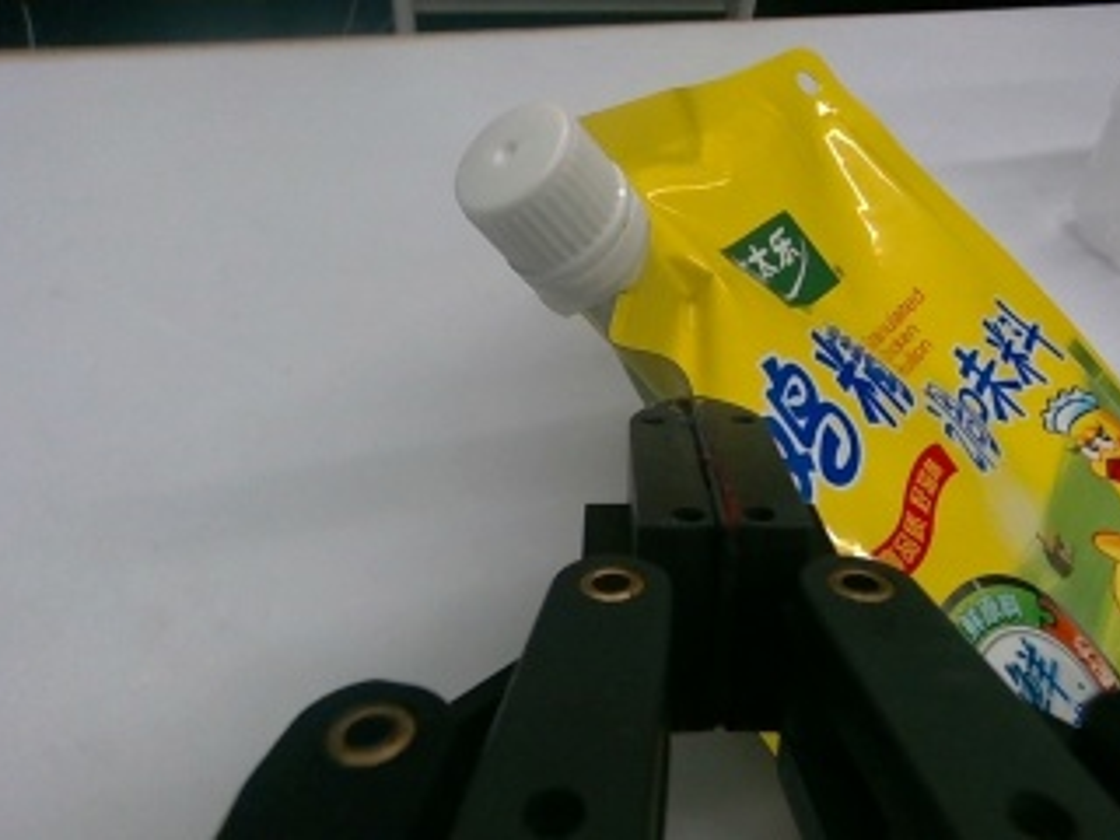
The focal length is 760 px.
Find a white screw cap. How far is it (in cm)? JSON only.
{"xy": [551, 197], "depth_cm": 10.8}
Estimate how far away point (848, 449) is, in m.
0.124
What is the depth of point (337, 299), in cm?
24.1
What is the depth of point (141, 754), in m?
0.145
